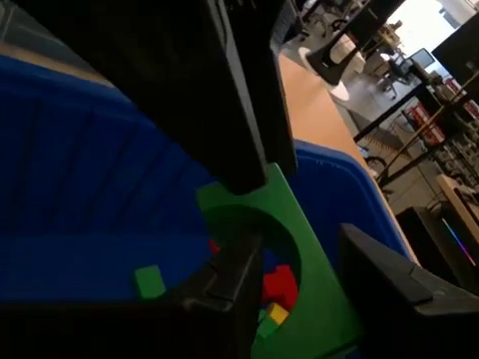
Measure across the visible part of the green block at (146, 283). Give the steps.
Actual size ≈ 2.7 cm
Edges: (138, 286), (161, 278)
Apparent size = sqrt((161 - 138)^2 + (286 - 278)^2) = 24 px
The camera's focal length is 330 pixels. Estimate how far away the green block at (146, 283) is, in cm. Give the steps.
Depth = focal length * actual size / apparent size = 330 * 2.7 / 24 = 37.1 cm
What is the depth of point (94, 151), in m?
0.267
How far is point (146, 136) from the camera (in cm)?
27.2
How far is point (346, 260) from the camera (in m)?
0.088
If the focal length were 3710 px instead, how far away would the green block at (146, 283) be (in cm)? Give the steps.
Depth = focal length * actual size / apparent size = 3710 * 2.7 / 24 = 417.4 cm
